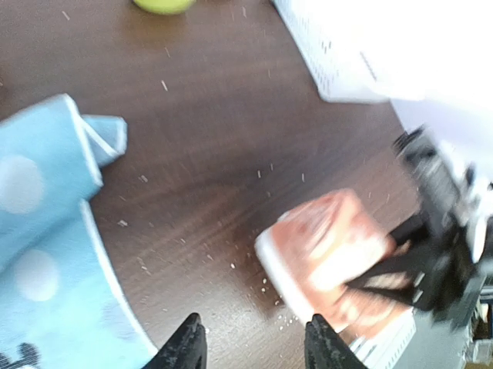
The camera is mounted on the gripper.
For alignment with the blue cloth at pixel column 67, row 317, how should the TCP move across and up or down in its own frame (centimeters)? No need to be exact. Left by 16 centimeters, down by 8 centimeters.
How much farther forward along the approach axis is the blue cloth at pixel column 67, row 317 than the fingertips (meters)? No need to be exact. 0.04 meters.
